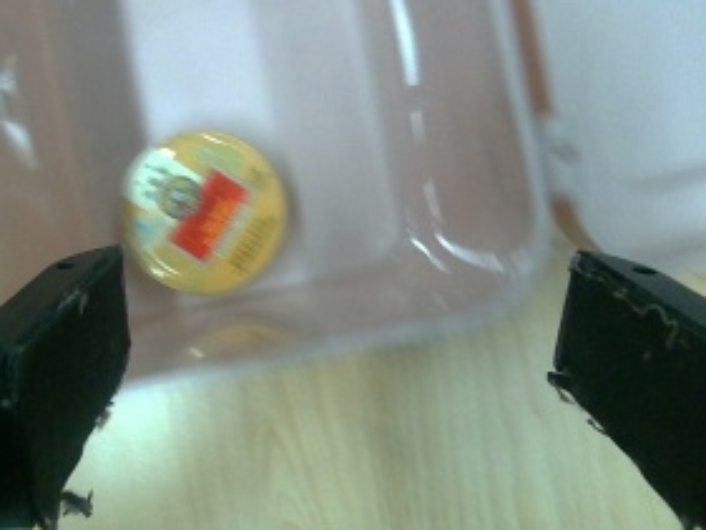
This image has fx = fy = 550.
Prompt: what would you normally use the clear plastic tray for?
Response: holding or storing things

Prompt: What distance separates the spot at column 207, row 307 from the tin @ column 204, row 212?
Response: That's roughly 0.048 metres.

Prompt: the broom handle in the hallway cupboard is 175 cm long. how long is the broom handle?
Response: 175 cm

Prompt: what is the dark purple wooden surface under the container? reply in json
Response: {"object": "wooden surface", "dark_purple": false, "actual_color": "light tan"}

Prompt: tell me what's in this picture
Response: a round yellow object with a red label sits in a clear plastic container on a light wooden surface, with two dark gripper fingers at the sides.

